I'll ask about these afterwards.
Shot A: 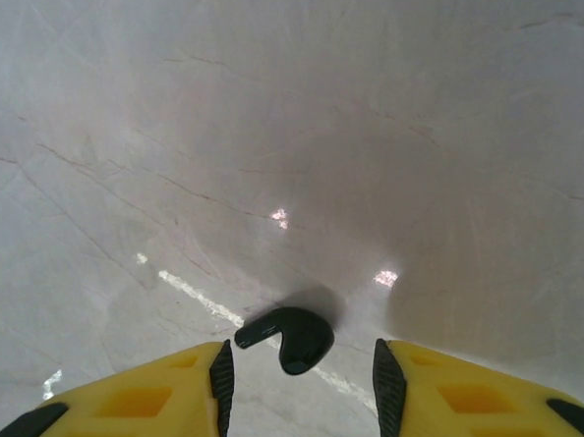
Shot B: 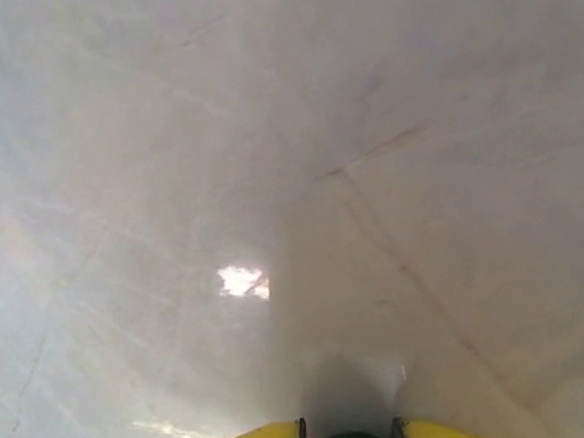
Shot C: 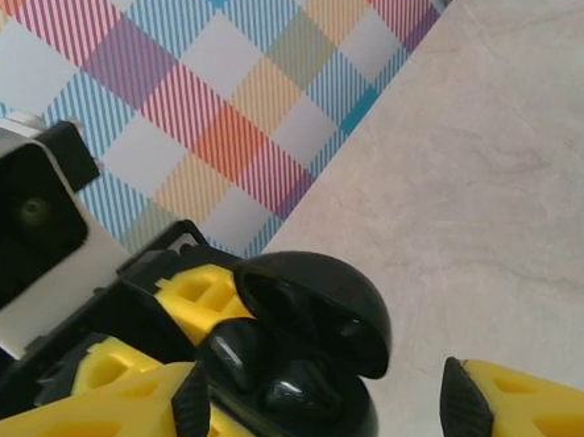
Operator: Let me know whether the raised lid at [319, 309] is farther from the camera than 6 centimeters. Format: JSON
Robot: {"result": true}
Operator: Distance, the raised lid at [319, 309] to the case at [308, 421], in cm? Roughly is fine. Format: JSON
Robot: {"result_cm": 2}
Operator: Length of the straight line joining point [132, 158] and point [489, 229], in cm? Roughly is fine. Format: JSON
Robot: {"result_cm": 46}
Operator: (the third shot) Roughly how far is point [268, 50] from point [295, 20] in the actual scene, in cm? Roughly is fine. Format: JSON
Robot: {"result_cm": 6}
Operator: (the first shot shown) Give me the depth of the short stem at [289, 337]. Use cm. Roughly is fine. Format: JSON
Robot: {"result_cm": 10}
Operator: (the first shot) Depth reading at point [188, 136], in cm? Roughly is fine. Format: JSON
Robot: {"result_cm": 10}
